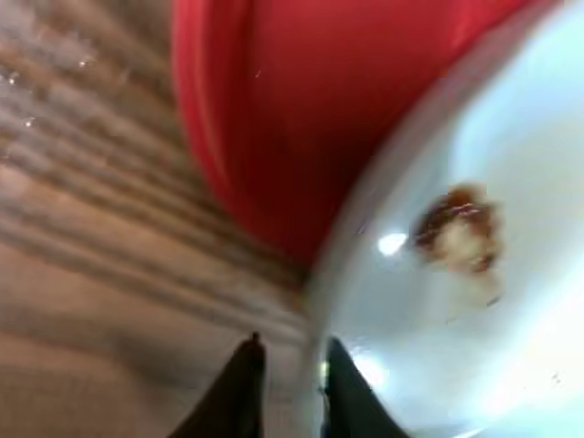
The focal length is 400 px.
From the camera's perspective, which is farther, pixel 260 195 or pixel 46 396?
pixel 46 396

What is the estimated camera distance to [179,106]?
3.14 inches

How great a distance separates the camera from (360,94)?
0.088 meters

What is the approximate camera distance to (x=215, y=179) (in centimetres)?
8.7

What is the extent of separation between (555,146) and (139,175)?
0.107 meters

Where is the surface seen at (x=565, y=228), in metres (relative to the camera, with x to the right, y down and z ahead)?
(0.086, 0.003, 0.123)

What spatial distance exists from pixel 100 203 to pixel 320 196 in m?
0.051

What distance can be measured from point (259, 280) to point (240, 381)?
0.038 meters

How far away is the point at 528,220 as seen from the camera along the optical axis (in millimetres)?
118

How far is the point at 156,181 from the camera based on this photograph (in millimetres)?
90

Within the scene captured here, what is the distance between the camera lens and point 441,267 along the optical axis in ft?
0.375

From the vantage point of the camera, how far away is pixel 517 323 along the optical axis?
141 mm

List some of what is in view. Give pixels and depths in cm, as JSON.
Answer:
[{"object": "plate", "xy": [535, 245], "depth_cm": 12.4}]

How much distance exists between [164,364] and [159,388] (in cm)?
1.3

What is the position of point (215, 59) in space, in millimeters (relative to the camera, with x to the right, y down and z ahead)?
(-14, -29, 72)

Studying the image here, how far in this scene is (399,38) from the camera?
0.271 ft

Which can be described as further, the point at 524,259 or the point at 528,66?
the point at 524,259

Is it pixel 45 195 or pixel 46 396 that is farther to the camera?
pixel 46 396
